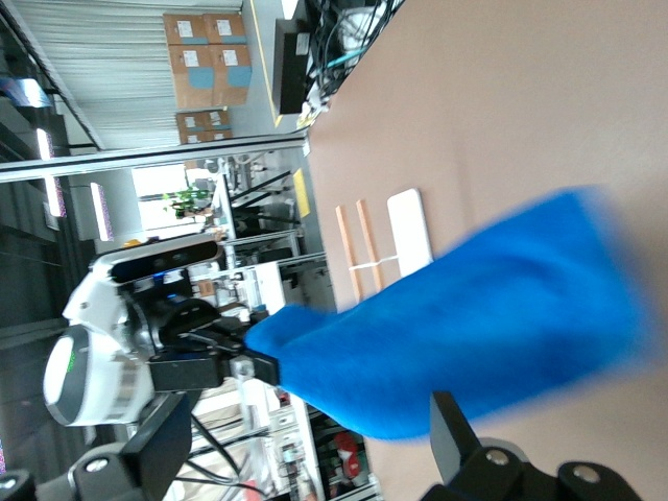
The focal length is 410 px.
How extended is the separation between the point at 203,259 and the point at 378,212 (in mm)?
575

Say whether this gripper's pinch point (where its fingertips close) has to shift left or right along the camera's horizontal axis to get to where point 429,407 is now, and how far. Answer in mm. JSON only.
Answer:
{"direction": "right", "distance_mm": 63}

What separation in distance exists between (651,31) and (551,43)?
0.103 metres

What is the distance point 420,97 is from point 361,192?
0.322 m

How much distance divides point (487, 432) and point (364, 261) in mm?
475

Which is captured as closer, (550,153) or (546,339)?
(546,339)

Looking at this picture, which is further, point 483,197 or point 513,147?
point 483,197

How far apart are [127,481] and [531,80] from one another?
0.533 m

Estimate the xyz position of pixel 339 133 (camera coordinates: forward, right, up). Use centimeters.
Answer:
(103.9, 0.8, 30.7)

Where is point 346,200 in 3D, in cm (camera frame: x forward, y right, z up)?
(107.2, 2.5, 13.6)

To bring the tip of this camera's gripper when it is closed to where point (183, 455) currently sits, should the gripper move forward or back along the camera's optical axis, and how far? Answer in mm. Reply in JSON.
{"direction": "back", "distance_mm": 22}

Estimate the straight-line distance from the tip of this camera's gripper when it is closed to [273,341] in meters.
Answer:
0.125

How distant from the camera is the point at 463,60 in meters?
0.570

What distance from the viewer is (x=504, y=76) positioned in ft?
1.664

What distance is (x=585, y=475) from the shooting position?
3.68 inches

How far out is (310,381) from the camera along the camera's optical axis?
10.00 inches

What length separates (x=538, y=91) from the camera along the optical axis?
0.465 m

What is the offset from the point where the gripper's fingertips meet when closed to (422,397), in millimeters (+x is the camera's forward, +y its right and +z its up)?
(64, 59, -22)

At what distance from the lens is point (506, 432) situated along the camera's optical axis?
1.965ft

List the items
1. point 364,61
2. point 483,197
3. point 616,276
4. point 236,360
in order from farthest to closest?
point 364,61, point 483,197, point 236,360, point 616,276

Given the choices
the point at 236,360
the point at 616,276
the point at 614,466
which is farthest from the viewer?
the point at 614,466

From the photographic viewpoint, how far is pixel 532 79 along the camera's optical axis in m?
0.469

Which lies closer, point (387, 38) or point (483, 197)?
point (483, 197)

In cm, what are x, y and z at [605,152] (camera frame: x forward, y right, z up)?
(40.4, 27.2, 10.0)

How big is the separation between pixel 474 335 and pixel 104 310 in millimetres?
287

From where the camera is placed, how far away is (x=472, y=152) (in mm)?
585

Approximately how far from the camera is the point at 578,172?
43.4 cm
